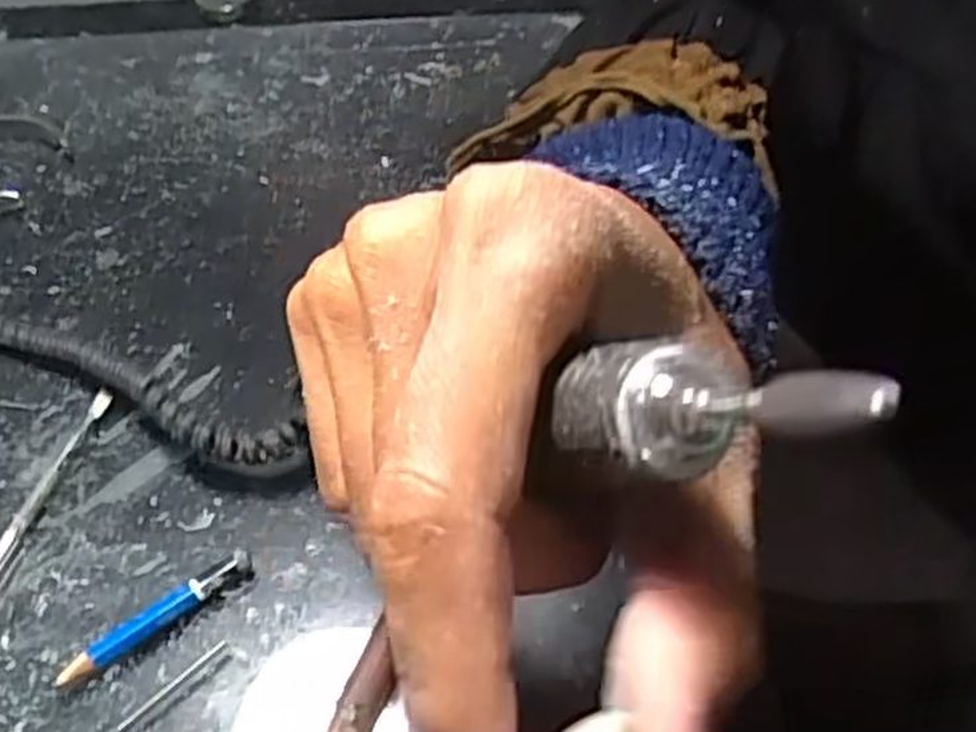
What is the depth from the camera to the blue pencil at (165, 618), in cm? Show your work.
Edge pixels: (54, 687), (250, 558)
Real size across the view ≈ 7.2 cm
Apparent size = sqrt((250 - 54)^2 + (687 - 558)^2) = 235 px
Focal length ≈ 970 px
Depth = focal length * real size / apparent size = 970 * 7.2 / 235 = 29.7 cm
